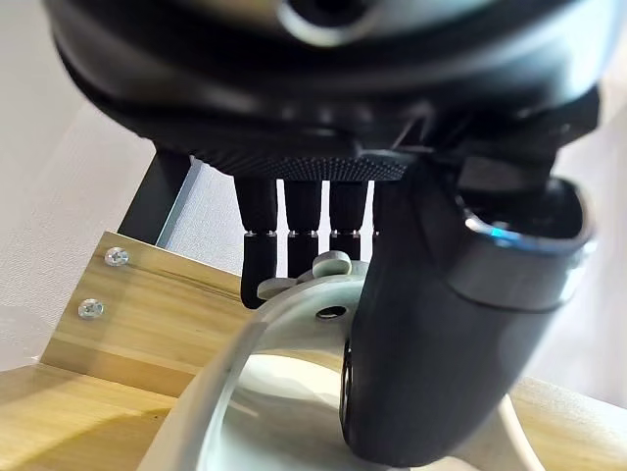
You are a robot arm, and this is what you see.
How far does the spot at pixel (267,366) lie from the point of view of this shot? Roughly is fine. 93 millimeters.
How far away does the spot at pixel (534,145) sit from the point where this was shot? Roughly is fine. 42 millimeters.
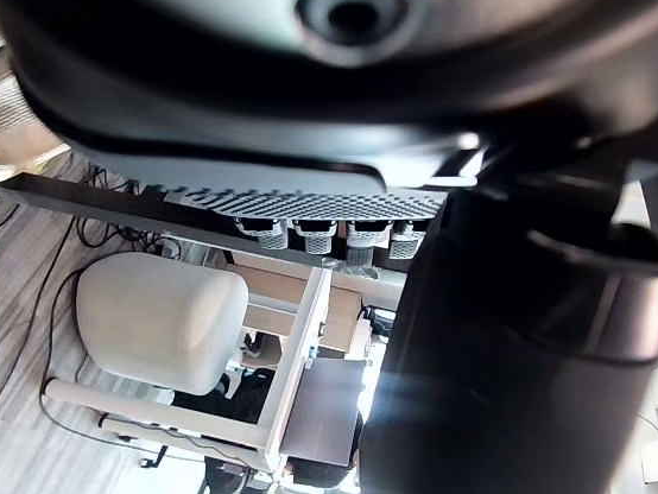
How far does the spot at pixel (472,1) lie from the point of view of this shot? Roughly is fine. 37 millimeters.
How far away does the spot at pixel (134,372) sit from the point where this was shot? Roughly is fine. 1070 millimeters.
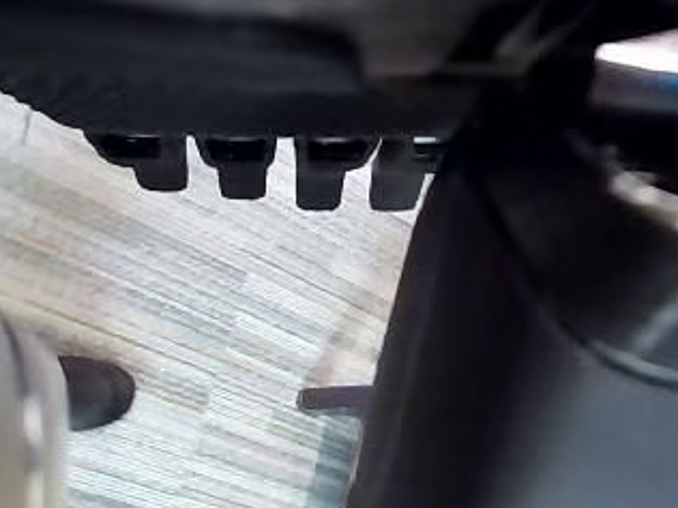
How far does the spot at pixel (382,442) lie from the point of view of this shot? Roughly is fine. 68 millimeters.
How far away does the spot at pixel (597,286) sit from the point where this was shot? Roughly is fine. 47 millimeters.
